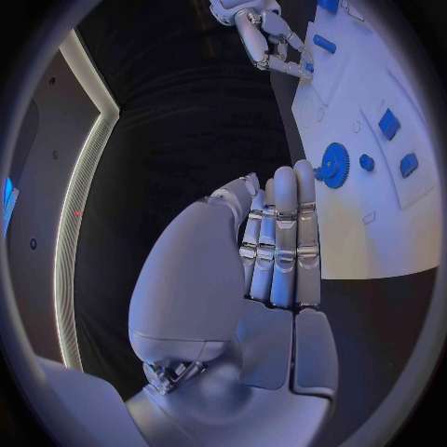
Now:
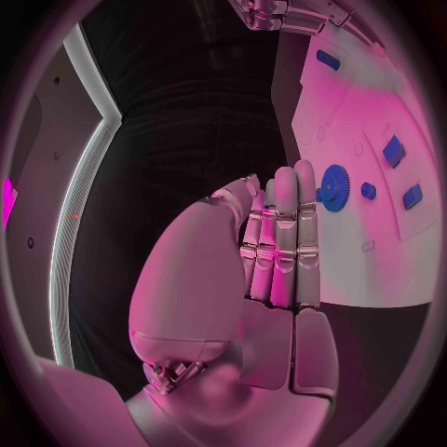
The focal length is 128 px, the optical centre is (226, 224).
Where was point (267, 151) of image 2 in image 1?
[268, 136]
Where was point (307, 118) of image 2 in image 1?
[307, 101]
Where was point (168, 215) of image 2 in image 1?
[170, 204]
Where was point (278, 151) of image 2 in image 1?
[280, 134]
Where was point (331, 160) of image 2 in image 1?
[330, 139]
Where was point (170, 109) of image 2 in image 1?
[169, 99]
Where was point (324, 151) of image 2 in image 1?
[324, 131]
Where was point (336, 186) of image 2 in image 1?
[336, 163]
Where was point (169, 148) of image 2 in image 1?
[170, 138]
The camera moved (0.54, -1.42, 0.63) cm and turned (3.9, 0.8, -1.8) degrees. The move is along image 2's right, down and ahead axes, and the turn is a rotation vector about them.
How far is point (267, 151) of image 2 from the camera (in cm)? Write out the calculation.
In image 1: (268, 136)
Lens distortion: too large to triangulate
Depth: about 68.8 cm
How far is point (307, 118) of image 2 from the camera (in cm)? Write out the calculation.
In image 1: (307, 101)
Lens distortion: too large to triangulate
Depth: about 22.0 cm
